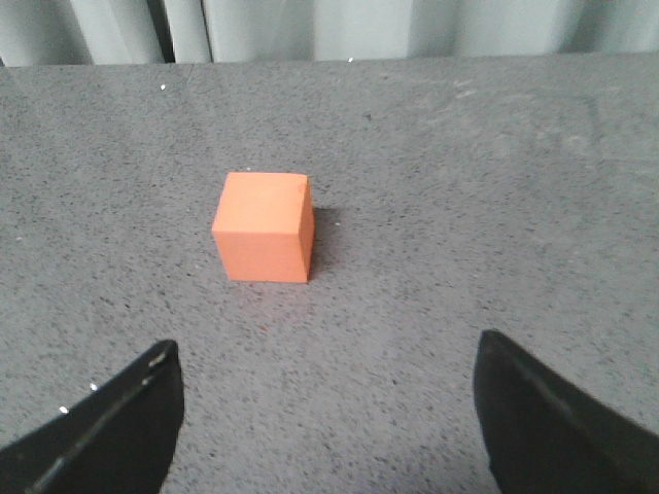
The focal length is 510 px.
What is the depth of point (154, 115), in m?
0.54
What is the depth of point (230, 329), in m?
0.36
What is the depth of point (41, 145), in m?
0.51
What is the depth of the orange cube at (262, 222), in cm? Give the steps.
Actual size ≈ 8.1 cm
Edge pixels: (261, 280), (264, 173)
Size in the image = sqrt((264 - 261)^2 + (280 - 173)^2) = 107 px
Distance = focal length * actual size / size in the image = 510 * 8.1 / 107 = 38.6 cm
